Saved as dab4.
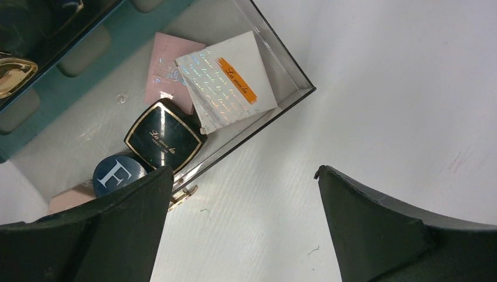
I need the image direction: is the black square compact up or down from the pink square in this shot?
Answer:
Down
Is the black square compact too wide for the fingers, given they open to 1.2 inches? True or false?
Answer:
True
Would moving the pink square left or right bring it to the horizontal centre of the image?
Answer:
Right
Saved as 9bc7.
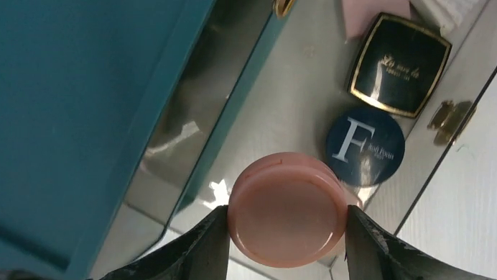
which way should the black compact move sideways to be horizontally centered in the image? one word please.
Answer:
Left
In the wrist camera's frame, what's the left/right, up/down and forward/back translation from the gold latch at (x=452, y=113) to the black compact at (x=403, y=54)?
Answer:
Left: 1.3 inches; up: 1.8 inches; forward: 0.3 inches
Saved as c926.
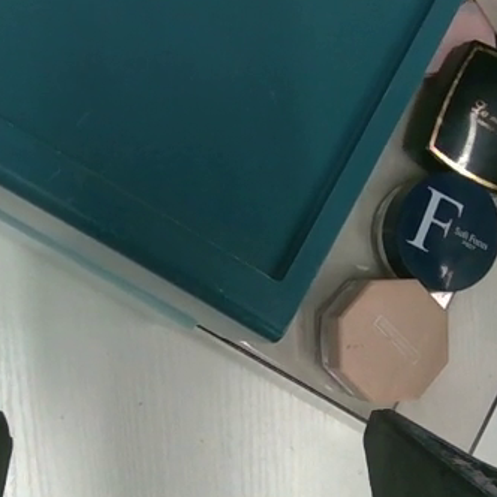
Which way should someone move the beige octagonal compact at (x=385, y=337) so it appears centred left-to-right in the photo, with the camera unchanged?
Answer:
Left
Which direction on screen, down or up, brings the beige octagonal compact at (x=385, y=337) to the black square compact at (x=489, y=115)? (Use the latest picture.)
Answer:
Up
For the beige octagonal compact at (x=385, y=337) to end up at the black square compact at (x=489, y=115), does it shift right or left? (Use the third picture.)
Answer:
Right
